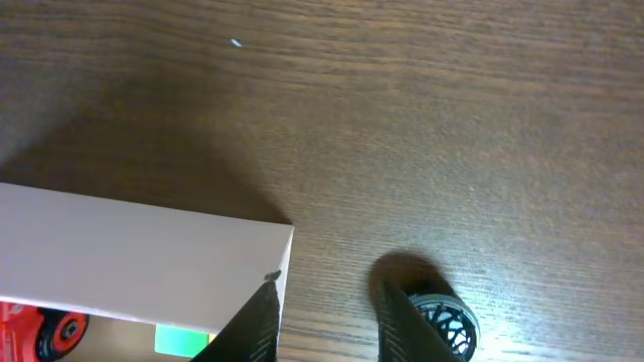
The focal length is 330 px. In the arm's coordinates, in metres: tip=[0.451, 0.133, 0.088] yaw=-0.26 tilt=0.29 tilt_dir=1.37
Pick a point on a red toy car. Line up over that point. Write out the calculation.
Red toy car: at (41, 332)
Going straight down, the gripper lands at: (322, 216)
Error right in the image ≈ -0.149 m
Error up in the image ≈ -0.058 m
Image right, in the arm's axes = (cos(yaw), sin(yaw)) = (cos(-0.26), sin(-0.26)) = (0.966, -0.257)
Image up, in the arm's axes = (-sin(yaw), cos(yaw)) = (0.257, 0.966)
Move = error right × image right + error up × image up = -0.149 × (0.966, -0.257) + (-0.058) × (0.257, 0.966) = (-0.159, -0.018) m
New position = tip + move = (0.451, 0.133) + (-0.159, -0.018) = (0.292, 0.115) m
Distance to move = √((-0.159)² + (-0.018)²) = 0.160 m
Already lined up (within 0.02 m)? 0.160 ≥ 0.02, so no
